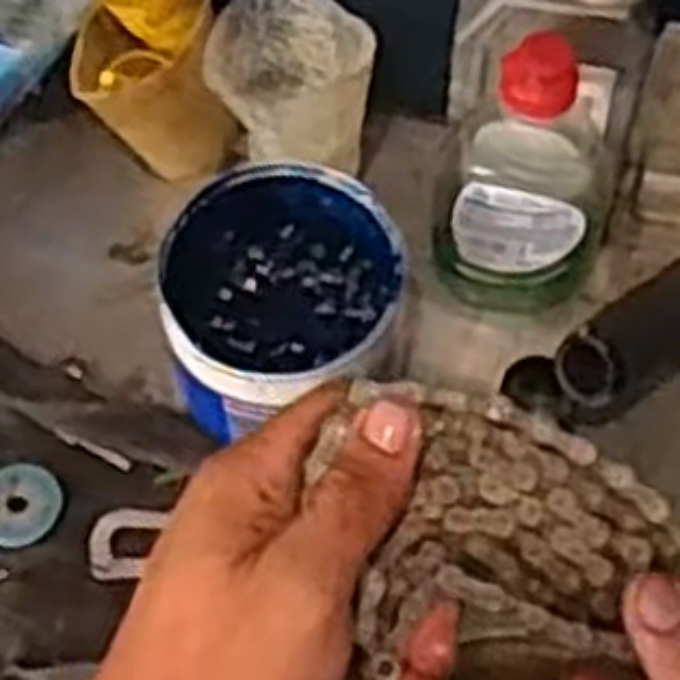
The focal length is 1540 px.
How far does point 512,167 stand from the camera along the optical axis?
63.9cm

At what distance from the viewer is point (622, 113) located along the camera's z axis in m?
0.66

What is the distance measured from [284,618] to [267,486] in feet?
0.13

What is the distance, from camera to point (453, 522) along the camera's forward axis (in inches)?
17.48

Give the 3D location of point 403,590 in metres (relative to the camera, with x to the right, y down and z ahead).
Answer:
(0.018, 0.070, 0.442)

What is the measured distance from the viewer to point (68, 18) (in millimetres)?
705

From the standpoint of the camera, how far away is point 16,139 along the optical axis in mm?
776

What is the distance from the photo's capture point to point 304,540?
16.15 inches

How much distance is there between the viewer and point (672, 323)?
0.67 m

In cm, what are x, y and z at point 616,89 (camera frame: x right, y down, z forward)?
(11.6, -10.5, 65.0)

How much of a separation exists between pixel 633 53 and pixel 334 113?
0.437 feet

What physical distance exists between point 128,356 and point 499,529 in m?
0.31

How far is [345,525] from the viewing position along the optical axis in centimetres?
41.7

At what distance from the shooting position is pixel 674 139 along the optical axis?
2.377 ft

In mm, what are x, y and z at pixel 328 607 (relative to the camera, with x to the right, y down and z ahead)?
(-3, 68, 403)

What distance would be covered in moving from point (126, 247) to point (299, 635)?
376mm

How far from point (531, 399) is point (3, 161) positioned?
30.0 cm

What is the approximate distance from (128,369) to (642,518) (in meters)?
0.33
